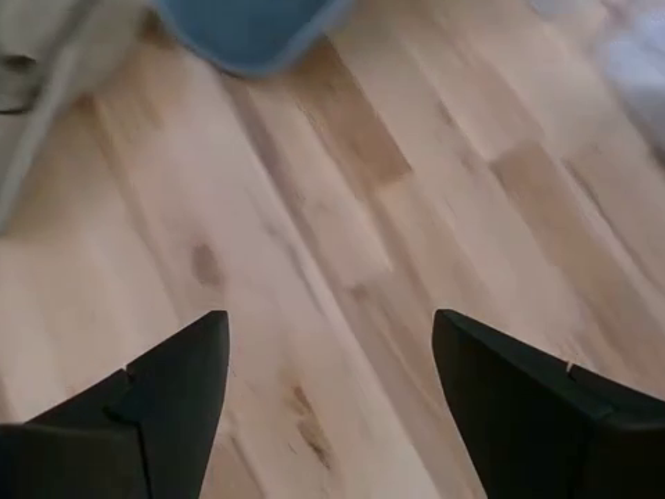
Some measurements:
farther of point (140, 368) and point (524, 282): point (524, 282)
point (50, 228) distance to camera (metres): 0.302
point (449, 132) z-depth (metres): 0.316
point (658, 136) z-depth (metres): 0.313
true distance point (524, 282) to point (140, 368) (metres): 0.268
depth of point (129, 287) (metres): 0.292
